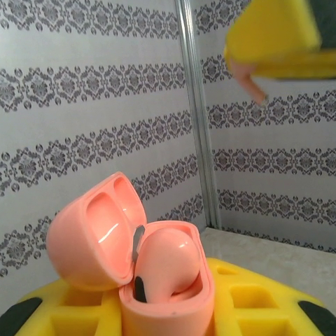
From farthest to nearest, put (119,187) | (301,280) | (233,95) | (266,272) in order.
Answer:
(233,95) → (266,272) → (301,280) → (119,187)

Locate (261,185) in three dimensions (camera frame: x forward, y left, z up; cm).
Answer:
(79.2, -26.9, -4.9)

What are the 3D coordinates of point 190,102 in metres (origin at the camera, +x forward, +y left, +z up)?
(0.834, -0.069, 0.198)

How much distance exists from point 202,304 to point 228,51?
114 mm

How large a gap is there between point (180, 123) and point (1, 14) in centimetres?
49.0

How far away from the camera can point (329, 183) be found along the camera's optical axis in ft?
2.204

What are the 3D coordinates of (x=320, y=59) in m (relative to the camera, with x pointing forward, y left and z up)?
(0.117, -0.065, 0.046)

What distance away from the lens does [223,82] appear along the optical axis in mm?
775

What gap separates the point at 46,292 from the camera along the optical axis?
65 millimetres

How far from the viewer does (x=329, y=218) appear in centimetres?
69.5

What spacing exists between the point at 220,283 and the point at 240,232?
0.866 m

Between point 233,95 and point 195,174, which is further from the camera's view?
point 195,174

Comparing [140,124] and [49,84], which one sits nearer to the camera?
[49,84]

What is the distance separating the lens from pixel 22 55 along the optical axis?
480mm

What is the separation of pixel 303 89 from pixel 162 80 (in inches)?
13.88

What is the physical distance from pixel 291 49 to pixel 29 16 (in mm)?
531

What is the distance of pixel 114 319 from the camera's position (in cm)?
5.5

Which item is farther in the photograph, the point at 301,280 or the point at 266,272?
the point at 266,272

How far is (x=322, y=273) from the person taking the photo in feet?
1.920

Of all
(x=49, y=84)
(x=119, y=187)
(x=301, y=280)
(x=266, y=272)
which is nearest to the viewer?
(x=119, y=187)

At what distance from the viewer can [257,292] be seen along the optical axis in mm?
67

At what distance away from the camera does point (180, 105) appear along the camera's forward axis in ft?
2.644

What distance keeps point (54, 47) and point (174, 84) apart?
13.80 inches
